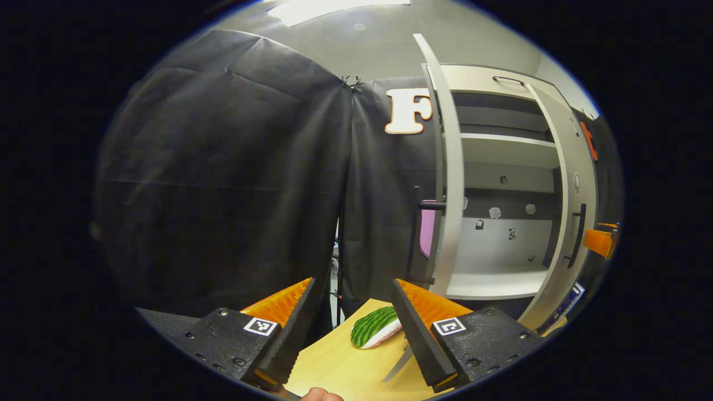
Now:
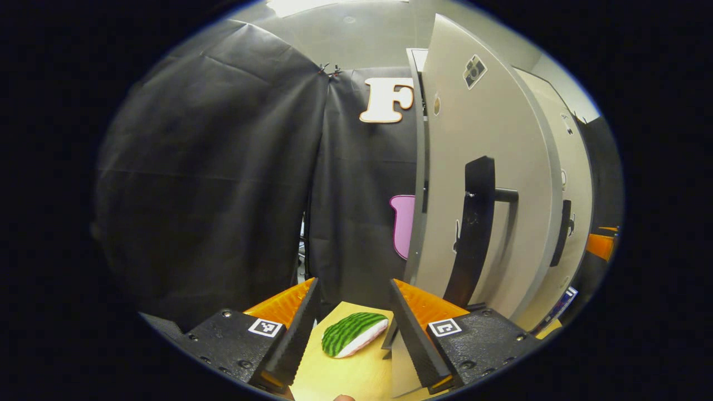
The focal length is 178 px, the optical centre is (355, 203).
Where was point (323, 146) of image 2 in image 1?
[353, 156]
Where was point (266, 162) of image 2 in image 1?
[304, 174]
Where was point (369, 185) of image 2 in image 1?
[396, 192]
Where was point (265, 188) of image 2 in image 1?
[305, 197]
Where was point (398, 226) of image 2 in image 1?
[423, 228]
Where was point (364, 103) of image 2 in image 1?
[388, 114]
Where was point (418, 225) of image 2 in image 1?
[438, 227]
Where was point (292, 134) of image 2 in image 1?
[324, 147]
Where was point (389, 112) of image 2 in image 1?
[411, 123]
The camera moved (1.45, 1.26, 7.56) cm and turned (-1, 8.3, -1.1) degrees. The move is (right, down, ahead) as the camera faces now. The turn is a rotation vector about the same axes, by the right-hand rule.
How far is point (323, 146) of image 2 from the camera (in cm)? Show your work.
Same point in image 1: (353, 156)
Lens distortion: too large to triangulate
Depth by eye ≈ 71.5 cm
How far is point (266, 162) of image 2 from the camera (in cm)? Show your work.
Same point in image 1: (304, 174)
Lens distortion: too large to triangulate
Depth by eye ≈ 47.8 cm
